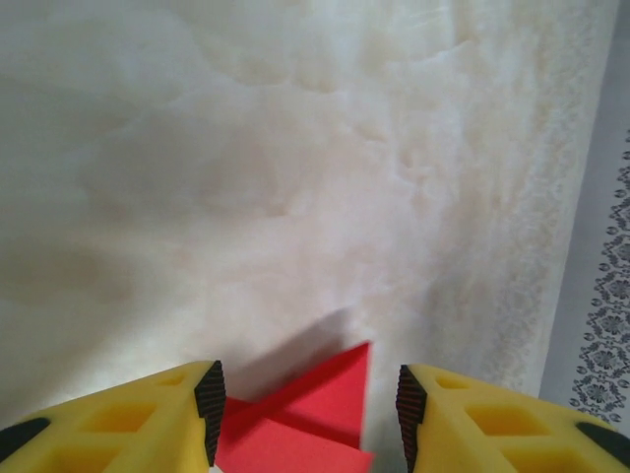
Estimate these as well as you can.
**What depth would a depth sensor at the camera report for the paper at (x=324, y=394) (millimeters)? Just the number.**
144

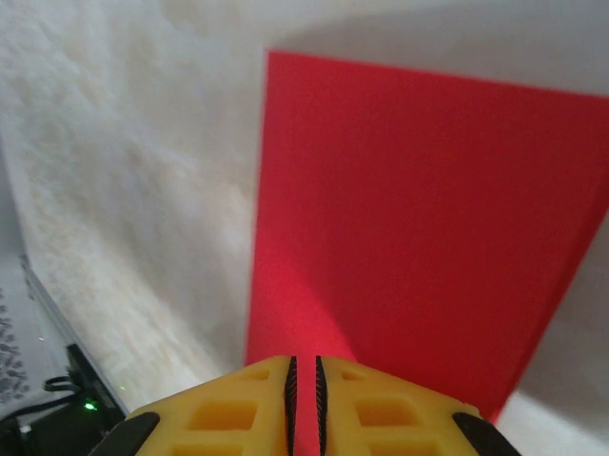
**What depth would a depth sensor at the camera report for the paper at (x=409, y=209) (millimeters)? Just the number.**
94

